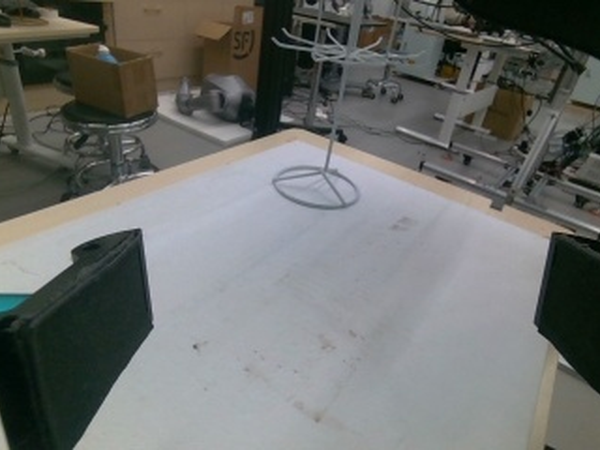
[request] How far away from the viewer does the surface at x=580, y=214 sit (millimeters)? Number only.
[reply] 2439
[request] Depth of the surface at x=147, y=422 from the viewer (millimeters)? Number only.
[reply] 290
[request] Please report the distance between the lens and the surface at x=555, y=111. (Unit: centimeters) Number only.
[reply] 225.6
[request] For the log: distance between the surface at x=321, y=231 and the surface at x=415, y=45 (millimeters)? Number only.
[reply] 4149
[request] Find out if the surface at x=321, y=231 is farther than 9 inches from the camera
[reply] Yes.
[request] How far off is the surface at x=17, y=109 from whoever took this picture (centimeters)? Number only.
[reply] 177.9
